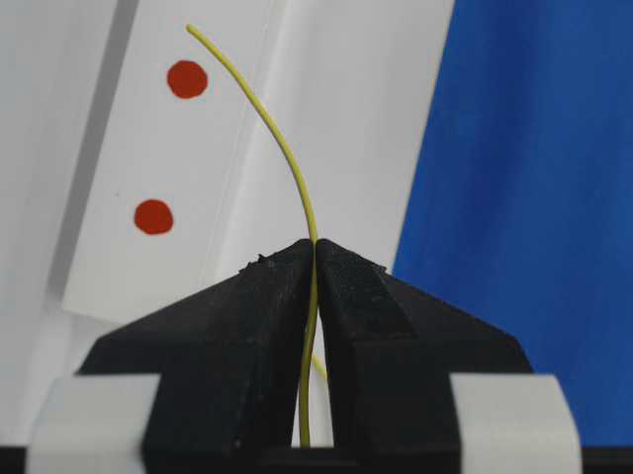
The depth of pixel (359, 287) is 10.9 centimetres.
Of pixel (356, 312) and pixel (494, 439), the one nearer the lens is pixel (494, 439).
The Euclidean distance from pixel (194, 428) to pixel (356, 312) measures 3.6 centimetres.
The distance between the lens and pixel (59, 98) is 28.2 centimetres.
Pixel (169, 407) sits 6.6 centimetres from the camera.
The estimated depth of pixel (570, 361) from the camera is 31.5 centimetres.
Pixel (194, 428) appears at a camera distance of 6.4 centimetres.
